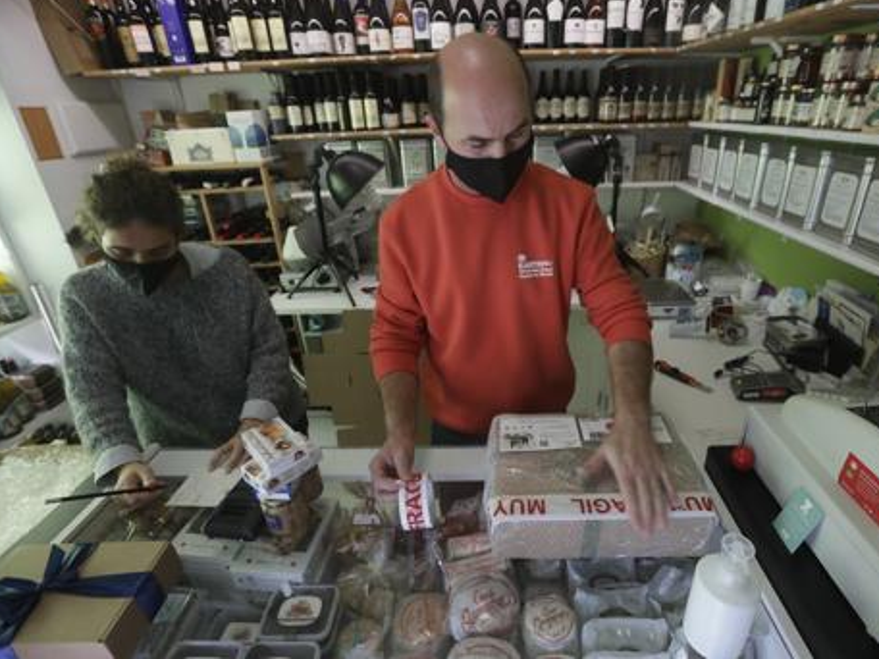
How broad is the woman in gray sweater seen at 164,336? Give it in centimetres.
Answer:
Roughly 39.8 cm.
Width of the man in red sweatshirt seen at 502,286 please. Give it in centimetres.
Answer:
Roughly 41.1 cm.
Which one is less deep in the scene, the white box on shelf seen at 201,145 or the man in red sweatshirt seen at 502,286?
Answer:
The man in red sweatshirt.
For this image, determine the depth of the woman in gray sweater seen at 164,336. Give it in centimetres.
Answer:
Roughly 108.9 cm.
